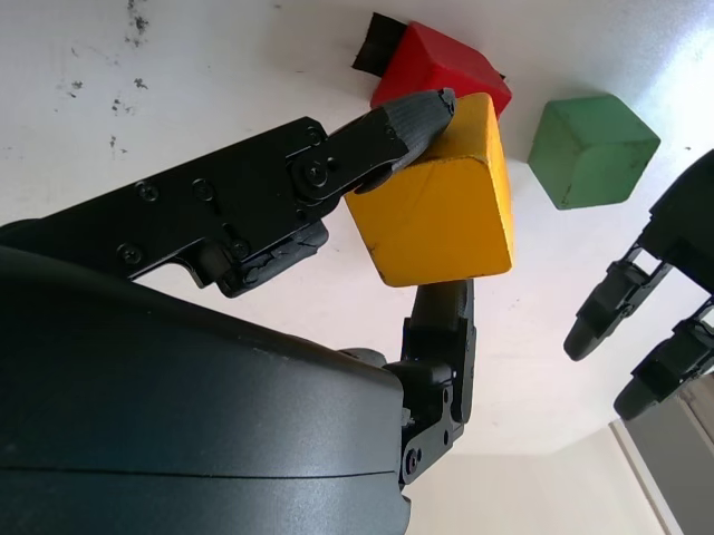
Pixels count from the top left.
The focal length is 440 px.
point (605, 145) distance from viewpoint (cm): 23.8
